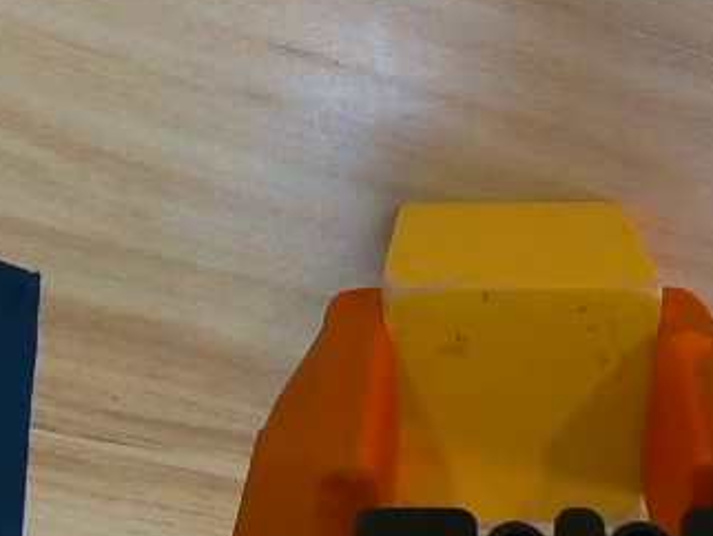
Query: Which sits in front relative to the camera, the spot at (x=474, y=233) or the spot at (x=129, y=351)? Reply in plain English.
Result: Closer: the spot at (x=474, y=233)
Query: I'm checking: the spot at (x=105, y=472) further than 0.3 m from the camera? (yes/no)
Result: no
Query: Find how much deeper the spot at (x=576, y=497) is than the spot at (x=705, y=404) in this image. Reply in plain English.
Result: 0.031 m, approximately.
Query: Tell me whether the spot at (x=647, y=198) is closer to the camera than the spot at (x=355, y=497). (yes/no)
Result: no
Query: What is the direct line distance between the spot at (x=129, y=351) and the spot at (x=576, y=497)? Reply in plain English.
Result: That's roughly 0.091 m.
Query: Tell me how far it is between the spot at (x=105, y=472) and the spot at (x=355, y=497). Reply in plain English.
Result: I get 0.101 m.
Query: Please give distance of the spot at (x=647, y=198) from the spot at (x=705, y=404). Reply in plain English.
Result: About 0.053 m apart.
